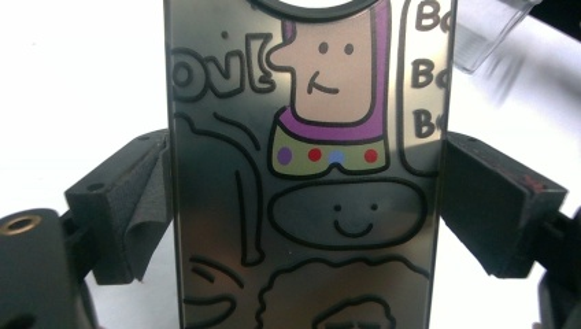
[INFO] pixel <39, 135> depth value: 14.7 cm.
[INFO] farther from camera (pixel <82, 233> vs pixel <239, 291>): Pixel <239, 291>.
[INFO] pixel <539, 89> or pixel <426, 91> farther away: Pixel <539, 89>.
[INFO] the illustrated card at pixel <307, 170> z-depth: 8.0 cm.
